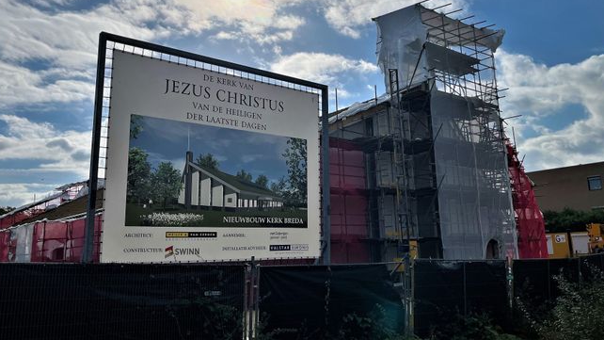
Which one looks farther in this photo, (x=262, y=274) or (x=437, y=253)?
(x=437, y=253)

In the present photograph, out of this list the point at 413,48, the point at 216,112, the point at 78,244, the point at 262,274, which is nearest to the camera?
the point at 262,274

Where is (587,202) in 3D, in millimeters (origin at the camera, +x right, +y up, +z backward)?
(32334, -3729, -53268)

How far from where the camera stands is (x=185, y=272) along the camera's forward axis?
21.7 feet

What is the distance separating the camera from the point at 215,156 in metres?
12.0

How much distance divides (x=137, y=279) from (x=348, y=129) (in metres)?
18.8

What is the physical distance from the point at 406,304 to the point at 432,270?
91cm

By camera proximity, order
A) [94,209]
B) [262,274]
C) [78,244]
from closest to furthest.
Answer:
[262,274] < [94,209] < [78,244]

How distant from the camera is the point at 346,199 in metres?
20.7

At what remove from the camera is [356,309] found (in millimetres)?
7758

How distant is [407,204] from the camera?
19325 mm

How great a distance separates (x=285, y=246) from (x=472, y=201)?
11.6m

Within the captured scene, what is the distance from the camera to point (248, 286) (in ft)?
22.8

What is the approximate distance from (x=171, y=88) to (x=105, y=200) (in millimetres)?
3008

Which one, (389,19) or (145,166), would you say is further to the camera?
(389,19)

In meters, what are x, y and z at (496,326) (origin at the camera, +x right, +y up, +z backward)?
(3.76, -3.02, -9.17)

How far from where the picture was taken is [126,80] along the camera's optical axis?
35.4ft

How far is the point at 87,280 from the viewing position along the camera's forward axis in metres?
5.96

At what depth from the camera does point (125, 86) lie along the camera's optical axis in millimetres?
10761

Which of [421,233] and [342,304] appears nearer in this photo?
[342,304]

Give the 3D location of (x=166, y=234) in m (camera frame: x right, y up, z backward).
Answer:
(-3.04, -1.45, -10.81)

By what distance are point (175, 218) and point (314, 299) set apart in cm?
483

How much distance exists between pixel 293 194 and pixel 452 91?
1200 cm
